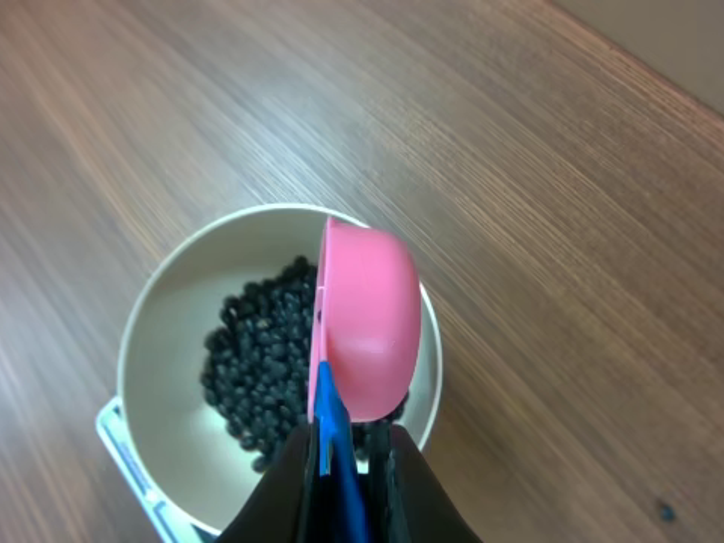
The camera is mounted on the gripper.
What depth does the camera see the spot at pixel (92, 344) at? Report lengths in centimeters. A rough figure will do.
38 centimeters
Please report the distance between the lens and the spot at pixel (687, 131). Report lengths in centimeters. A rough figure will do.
34 centimeters
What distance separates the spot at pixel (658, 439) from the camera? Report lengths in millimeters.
296 millimeters
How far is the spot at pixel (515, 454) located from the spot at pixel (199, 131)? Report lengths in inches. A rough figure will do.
14 inches
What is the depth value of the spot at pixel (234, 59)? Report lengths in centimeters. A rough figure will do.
43 centimeters
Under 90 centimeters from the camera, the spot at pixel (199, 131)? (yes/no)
Yes
